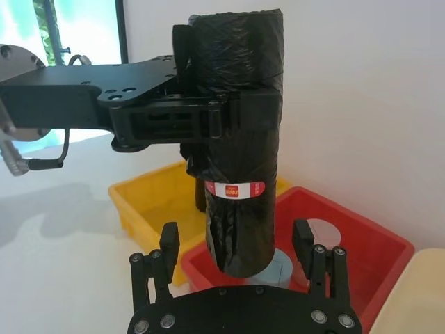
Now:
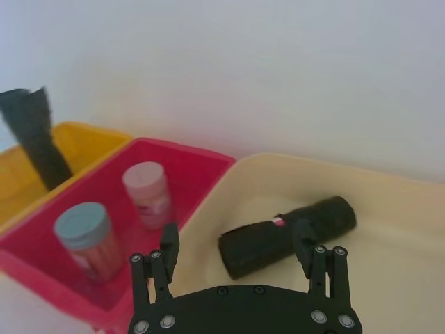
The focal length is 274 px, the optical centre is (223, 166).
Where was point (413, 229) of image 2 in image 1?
out of view
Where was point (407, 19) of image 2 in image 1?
out of view
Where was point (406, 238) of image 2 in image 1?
out of view
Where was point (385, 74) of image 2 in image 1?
out of view
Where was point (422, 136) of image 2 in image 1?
out of view
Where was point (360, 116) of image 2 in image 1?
out of view
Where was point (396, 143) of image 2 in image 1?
out of view
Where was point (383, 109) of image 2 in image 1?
out of view
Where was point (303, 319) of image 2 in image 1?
on the gripper
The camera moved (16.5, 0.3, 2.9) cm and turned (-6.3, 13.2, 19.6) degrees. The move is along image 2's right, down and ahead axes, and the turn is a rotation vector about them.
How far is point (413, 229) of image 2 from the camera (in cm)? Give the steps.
In image 1: out of view, so can't triangulate
Estimated depth ≈ 29.9 cm
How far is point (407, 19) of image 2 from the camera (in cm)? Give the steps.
In image 1: out of view, so can't triangulate
Estimated depth ≈ 25.0 cm
